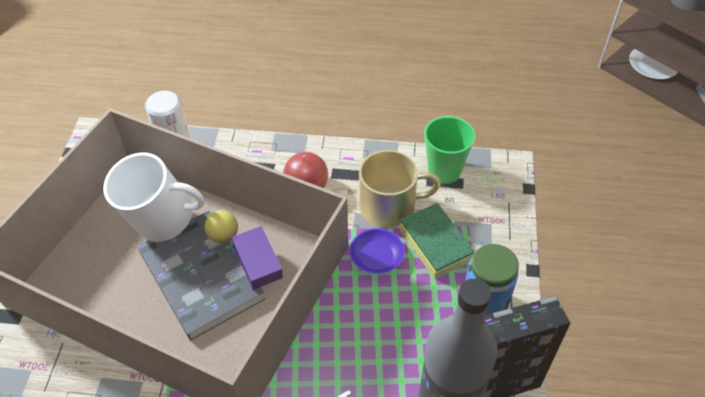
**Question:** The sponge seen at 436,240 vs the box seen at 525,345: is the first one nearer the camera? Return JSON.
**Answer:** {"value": false}

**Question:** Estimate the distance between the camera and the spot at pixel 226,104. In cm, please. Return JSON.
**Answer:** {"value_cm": 228.7}

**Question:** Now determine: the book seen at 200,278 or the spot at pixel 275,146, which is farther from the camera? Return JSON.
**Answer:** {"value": "spot at pixel 275,146"}

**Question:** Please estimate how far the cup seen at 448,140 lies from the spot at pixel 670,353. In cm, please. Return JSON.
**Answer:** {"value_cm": 96.5}

